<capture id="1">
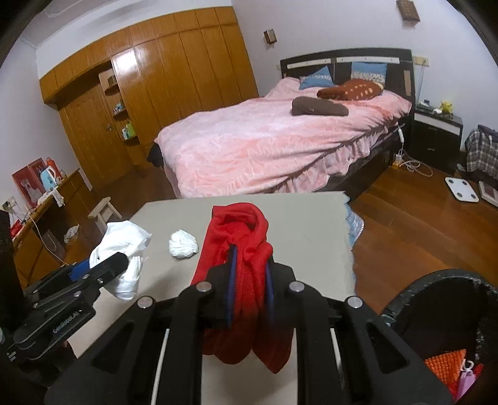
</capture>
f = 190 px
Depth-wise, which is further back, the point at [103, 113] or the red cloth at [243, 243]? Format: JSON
{"result": "point at [103, 113]"}
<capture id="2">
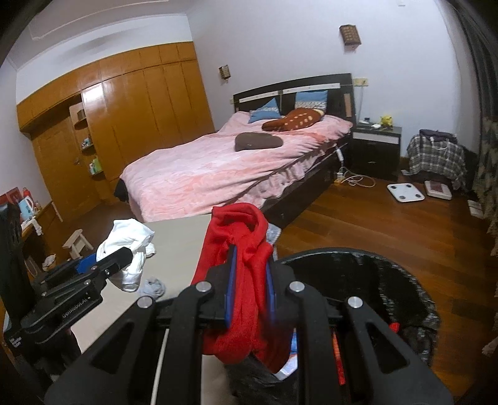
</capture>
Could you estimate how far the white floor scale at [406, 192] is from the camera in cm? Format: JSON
{"result_cm": 120.7}
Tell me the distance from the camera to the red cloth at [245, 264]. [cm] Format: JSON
{"result_cm": 10.2}
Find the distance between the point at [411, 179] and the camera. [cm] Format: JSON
{"result_cm": 134.6}
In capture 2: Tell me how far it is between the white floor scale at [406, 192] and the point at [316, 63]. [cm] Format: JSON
{"result_cm": 169.3}
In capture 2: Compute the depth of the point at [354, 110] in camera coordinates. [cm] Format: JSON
{"result_cm": 163.5}
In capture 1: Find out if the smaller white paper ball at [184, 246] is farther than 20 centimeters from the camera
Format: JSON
{"result": true}
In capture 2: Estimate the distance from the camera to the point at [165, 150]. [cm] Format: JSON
{"result_cm": 193.4}
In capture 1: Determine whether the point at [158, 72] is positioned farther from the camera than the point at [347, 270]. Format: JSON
{"result": true}
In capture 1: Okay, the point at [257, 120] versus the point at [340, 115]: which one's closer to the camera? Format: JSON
{"result": "point at [340, 115]"}
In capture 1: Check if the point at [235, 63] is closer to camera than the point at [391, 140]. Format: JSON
{"result": false}
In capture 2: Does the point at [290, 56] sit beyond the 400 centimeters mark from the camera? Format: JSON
{"result": false}
